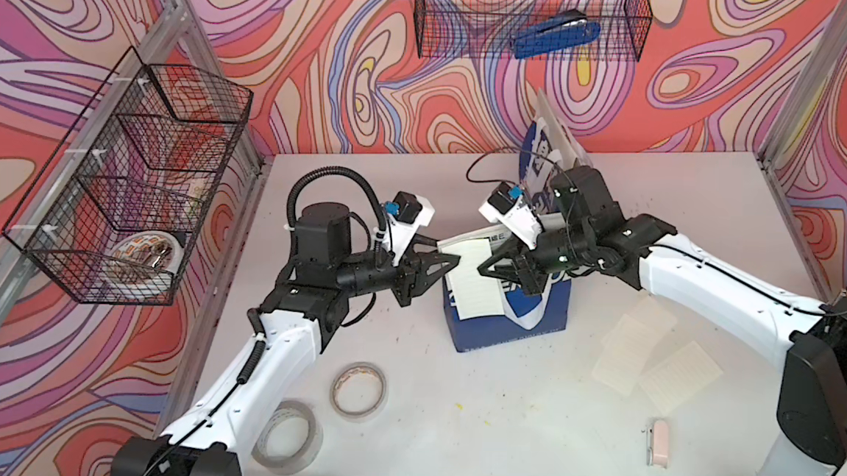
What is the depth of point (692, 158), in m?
1.26
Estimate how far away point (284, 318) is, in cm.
57.4
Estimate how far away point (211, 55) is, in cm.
103.3
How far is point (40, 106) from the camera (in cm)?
67.2
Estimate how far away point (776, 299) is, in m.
0.51
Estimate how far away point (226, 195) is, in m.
1.16
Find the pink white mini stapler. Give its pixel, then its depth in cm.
(660, 429), 82.0 cm
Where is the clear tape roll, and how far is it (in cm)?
(291, 441), 83.3 cm
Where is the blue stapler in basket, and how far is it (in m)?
(566, 30), 0.908 m
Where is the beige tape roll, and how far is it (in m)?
(358, 390), 0.890 m
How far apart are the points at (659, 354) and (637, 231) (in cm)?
39.2
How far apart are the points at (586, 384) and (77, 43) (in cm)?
90.4
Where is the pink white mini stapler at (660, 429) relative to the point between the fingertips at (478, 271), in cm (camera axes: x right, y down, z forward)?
27.6, 24.3, 2.8
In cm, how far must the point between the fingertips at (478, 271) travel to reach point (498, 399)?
24.0
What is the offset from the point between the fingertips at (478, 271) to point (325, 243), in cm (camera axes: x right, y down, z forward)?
-17.5, -5.2, -16.3
